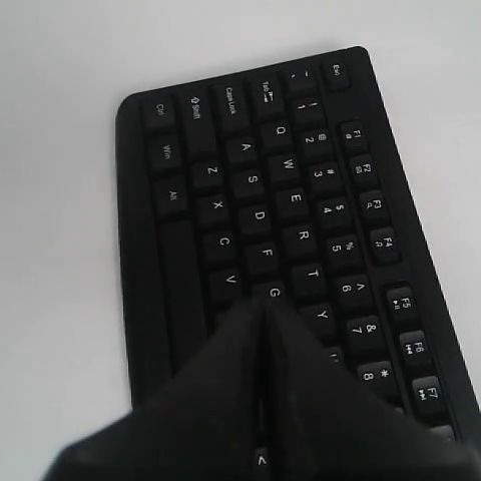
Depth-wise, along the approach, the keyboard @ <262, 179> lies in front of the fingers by 13.4 centimeters.
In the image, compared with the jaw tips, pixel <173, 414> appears lower.
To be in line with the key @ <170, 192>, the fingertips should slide 4.2 centimeters left.
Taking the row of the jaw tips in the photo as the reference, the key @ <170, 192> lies above it.
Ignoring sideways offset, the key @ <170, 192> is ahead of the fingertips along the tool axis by 13.2 centimeters.
